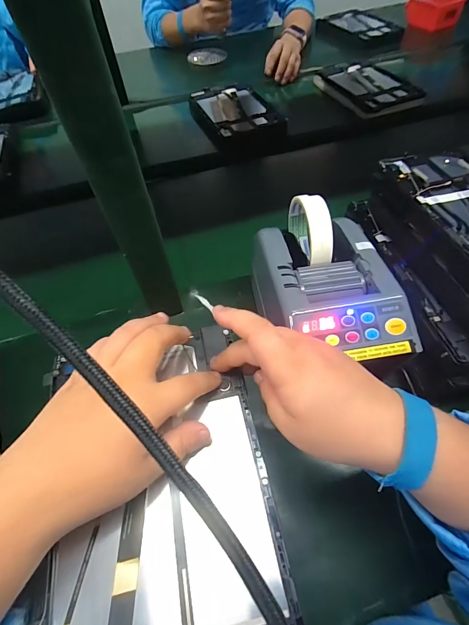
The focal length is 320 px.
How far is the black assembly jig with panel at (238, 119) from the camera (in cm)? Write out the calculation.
Opposite edges: (193, 119), (285, 119)
True span ≈ 21.7 cm
Span in the image = 285 - 193 = 92 px
Depth = focal length × true span / span in the image = 320 × 21.7 / 92 = 75.5 cm
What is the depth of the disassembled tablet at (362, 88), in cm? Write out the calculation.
Opposite edges: (323, 69), (406, 110)
True span ≈ 22.9 cm
Span in the image = √((406 - 323)² + (110 - 69)²) = 93 px
Depth = focal length × true span / span in the image = 320 × 22.9 / 93 = 78.8 cm
